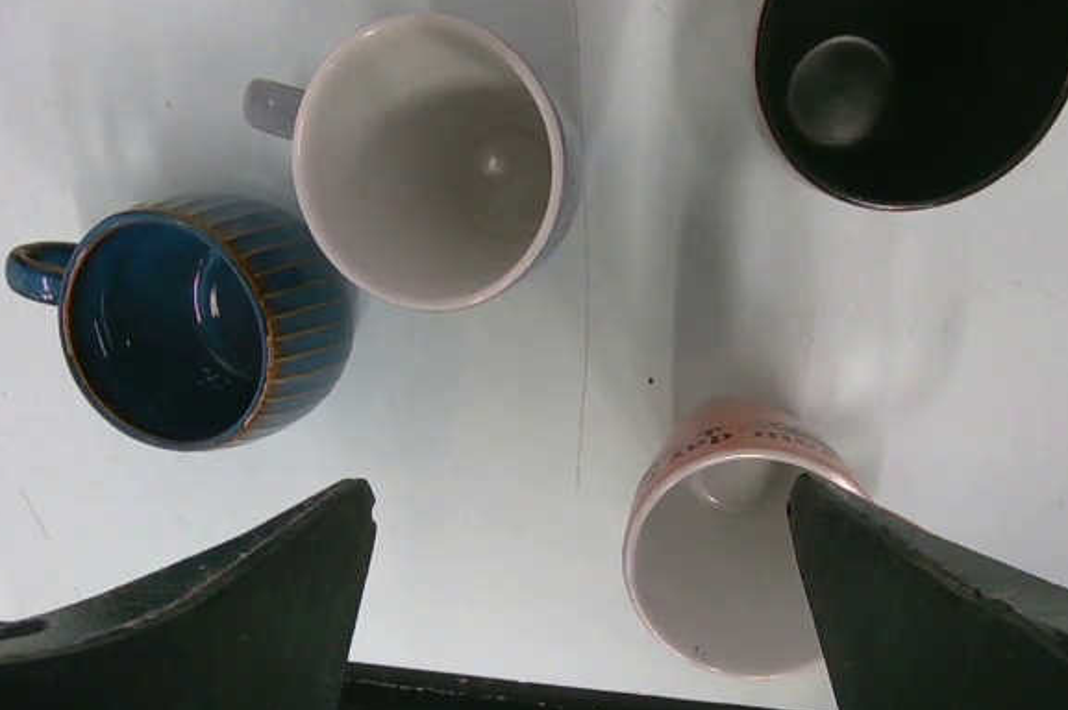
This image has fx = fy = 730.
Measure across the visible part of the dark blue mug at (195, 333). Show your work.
Physical size ≈ 7.5 cm
Edge pixels: (151, 204), (232, 442)
Size in the image = sqrt((232 - 151)^2 + (442 - 204)^2) = 251 px
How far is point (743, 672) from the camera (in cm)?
19.7
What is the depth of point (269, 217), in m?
0.243
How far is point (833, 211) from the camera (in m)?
0.244
